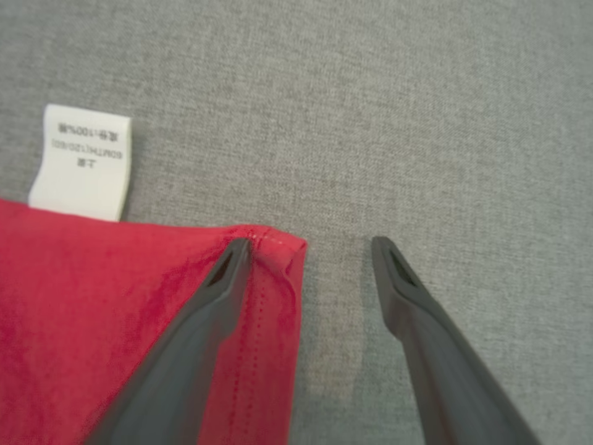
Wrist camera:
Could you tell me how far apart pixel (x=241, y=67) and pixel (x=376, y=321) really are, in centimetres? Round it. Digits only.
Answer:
10
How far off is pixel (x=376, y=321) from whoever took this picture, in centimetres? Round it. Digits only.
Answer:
11
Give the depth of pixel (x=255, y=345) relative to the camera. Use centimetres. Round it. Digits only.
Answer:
10
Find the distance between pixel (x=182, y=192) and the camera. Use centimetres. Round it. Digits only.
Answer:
10
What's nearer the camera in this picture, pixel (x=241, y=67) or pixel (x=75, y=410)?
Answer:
pixel (x=75, y=410)
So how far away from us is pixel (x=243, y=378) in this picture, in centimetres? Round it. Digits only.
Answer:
9
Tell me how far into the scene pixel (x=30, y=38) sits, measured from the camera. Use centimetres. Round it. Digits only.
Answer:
10
